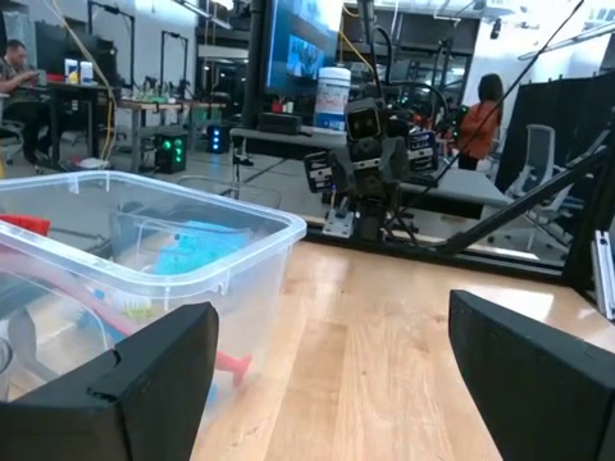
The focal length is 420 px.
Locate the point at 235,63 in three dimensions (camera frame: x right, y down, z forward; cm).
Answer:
(-91.1, -209.0, 516.0)

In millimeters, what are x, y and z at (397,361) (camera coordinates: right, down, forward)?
(94, 138, 438)

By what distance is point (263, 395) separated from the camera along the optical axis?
0.36m

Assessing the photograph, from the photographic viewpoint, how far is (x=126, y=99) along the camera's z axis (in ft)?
14.95

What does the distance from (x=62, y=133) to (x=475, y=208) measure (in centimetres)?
470.6

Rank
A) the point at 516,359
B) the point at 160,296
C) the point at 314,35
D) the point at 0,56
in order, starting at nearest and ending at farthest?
1. the point at 516,359
2. the point at 160,296
3. the point at 314,35
4. the point at 0,56

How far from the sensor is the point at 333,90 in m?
1.38

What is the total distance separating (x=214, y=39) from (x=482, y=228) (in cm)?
519.1

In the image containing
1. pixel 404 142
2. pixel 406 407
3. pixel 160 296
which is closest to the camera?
pixel 160 296

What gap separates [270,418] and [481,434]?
6.99 inches

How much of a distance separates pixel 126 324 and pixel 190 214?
0.624 ft

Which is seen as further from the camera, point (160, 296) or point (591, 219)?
point (591, 219)

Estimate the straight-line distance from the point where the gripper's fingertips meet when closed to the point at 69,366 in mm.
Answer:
255

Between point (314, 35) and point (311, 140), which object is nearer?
point (311, 140)

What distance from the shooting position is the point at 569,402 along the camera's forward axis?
0.07 metres

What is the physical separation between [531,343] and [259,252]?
0.695ft

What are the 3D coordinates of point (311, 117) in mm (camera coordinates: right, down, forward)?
(14, -403, 1484)

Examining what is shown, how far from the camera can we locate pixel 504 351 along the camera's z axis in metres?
0.08

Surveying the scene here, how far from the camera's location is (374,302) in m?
0.56

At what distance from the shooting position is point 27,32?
3953mm

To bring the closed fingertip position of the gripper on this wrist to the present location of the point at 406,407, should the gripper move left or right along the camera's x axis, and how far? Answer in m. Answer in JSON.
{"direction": "right", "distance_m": 0.083}

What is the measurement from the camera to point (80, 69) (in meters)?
3.92

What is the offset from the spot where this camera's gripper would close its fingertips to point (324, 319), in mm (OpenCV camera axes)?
(15, 88, 394)

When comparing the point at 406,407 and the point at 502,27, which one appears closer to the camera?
the point at 406,407

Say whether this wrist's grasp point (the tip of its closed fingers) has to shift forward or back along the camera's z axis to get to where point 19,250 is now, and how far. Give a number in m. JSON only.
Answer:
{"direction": "forward", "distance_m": 0.130}

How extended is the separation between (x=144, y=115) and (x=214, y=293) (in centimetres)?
526.7

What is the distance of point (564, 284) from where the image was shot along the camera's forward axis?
726mm
